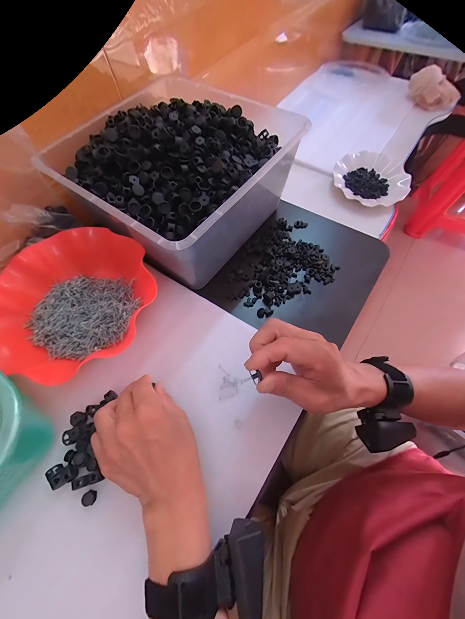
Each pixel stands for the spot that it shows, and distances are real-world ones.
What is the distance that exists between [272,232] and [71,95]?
36.3 cm

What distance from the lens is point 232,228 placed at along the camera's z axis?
36.0 centimetres

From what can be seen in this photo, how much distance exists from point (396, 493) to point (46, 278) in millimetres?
552

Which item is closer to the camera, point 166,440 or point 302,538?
point 166,440

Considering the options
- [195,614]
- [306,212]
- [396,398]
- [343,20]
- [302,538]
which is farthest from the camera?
[343,20]

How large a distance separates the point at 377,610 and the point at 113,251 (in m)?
0.496

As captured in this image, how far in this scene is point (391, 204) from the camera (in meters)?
0.608

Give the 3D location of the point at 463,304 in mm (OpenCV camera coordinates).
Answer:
(1362, -31, 1456)

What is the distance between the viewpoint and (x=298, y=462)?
445mm

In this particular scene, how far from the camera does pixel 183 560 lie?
20.5 centimetres

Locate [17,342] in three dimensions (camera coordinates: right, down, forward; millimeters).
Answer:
(-299, 46, 344)

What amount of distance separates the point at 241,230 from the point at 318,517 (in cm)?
42.9

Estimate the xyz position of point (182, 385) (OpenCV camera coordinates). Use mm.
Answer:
(-67, 102, 330)

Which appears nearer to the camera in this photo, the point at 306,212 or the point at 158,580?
the point at 158,580

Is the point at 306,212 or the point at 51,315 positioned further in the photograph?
the point at 306,212

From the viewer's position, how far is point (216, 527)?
25.7 cm

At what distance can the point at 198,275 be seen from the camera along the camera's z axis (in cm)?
36.4

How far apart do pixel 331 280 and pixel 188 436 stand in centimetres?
31.0

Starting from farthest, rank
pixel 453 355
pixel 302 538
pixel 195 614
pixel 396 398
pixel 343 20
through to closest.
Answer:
pixel 453 355 > pixel 343 20 > pixel 302 538 > pixel 396 398 > pixel 195 614

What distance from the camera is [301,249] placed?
424mm

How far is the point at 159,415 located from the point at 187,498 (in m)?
0.079

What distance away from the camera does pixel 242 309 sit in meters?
0.386

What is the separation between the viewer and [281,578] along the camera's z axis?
13.23 inches
